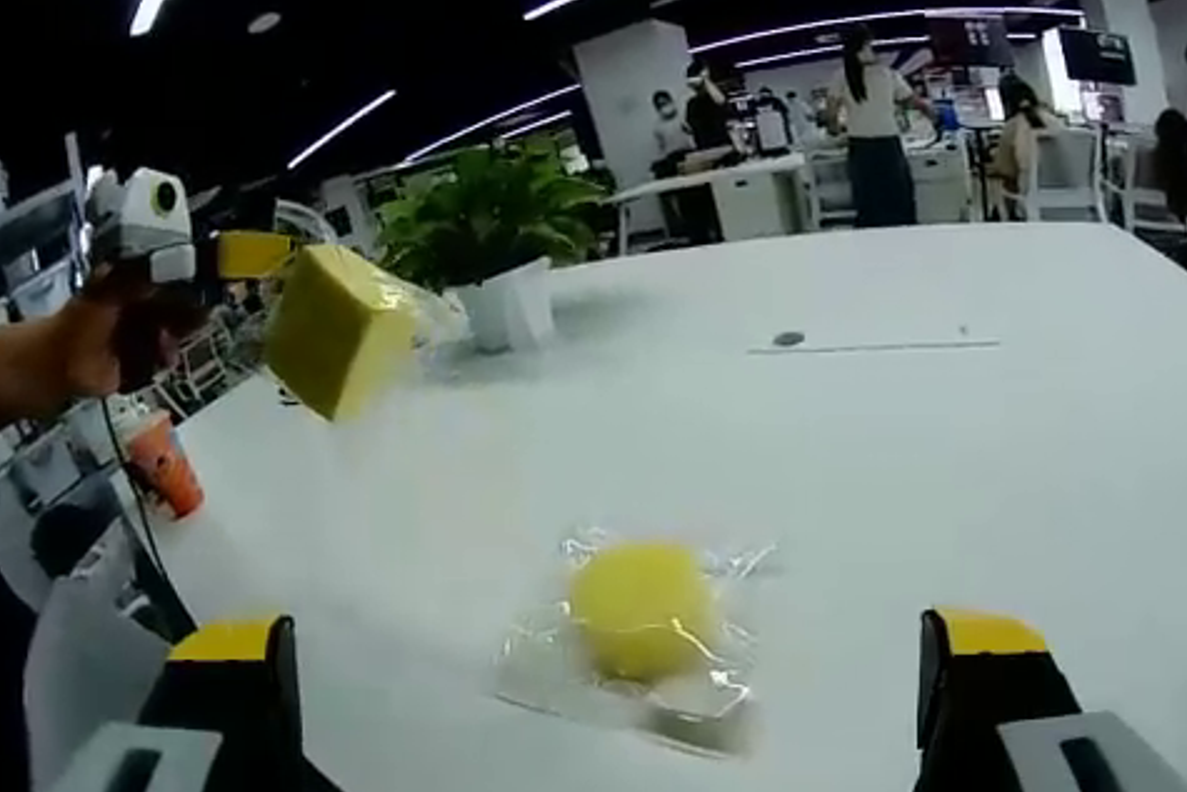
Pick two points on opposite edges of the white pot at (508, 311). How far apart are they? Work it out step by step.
True size ≈ 13.8 cm
Edges: (471, 324), (552, 297)
Size in the image = √((552 − 471)² + (324 − 297)²) = 85 px
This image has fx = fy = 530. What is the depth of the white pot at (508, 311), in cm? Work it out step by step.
Distance from the camera = focal length × true size / size in the image = 530 × 13.8 / 85 = 86.0 cm
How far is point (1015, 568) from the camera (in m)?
0.226
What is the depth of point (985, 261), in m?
0.668
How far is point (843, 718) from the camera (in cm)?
19.6
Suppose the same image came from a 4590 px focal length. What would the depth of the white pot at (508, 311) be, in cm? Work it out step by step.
Distance from the camera = focal length × true size / size in the image = 4590 × 13.8 / 85 = 745.2 cm
